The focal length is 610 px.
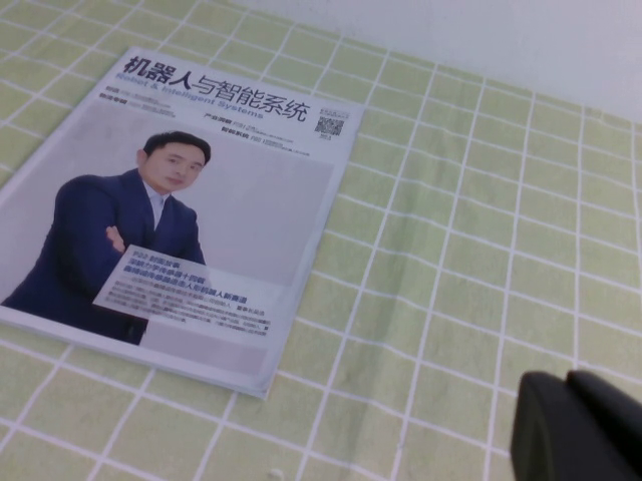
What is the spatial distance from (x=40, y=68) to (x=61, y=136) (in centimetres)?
8.6

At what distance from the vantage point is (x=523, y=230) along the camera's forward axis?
46.5cm

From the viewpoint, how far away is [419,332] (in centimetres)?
39.0

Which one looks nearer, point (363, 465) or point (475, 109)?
point (363, 465)

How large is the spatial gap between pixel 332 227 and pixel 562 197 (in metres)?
0.20

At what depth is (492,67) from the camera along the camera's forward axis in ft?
1.93

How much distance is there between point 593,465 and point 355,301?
0.32 meters

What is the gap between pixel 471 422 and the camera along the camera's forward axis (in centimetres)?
35.5

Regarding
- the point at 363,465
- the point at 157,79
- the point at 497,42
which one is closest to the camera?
the point at 363,465

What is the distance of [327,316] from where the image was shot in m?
0.39

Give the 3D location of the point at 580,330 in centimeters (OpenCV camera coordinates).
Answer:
(17.5, 5.1, 41.1)

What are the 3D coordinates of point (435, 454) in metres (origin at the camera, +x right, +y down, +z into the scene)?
(0.065, 0.111, 0.339)

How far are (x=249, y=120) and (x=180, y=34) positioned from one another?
0.425ft

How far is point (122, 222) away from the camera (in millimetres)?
408

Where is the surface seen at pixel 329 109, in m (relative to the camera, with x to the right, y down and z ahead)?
(0.009, -0.124, 0.522)

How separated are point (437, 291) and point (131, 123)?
0.26 m

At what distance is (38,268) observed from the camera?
37.6cm

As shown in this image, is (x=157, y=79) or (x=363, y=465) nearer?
(x=363, y=465)

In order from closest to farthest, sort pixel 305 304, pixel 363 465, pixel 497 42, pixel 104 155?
1. pixel 363 465
2. pixel 305 304
3. pixel 104 155
4. pixel 497 42

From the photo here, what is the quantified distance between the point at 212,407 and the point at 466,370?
15.6cm

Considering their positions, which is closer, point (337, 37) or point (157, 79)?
point (157, 79)

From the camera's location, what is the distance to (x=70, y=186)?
0.42m

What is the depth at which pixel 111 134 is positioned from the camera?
18.13 inches
